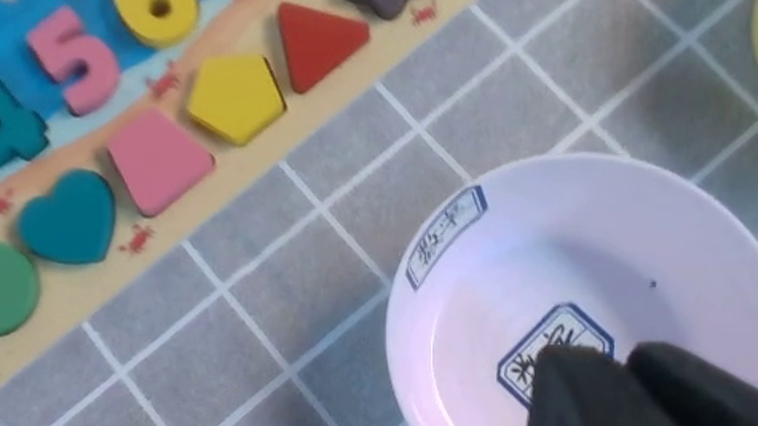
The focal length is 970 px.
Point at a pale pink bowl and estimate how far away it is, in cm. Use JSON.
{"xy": [568, 252], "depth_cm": 33.8}
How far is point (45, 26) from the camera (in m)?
0.386
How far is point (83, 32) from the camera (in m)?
0.388
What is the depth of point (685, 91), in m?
0.357
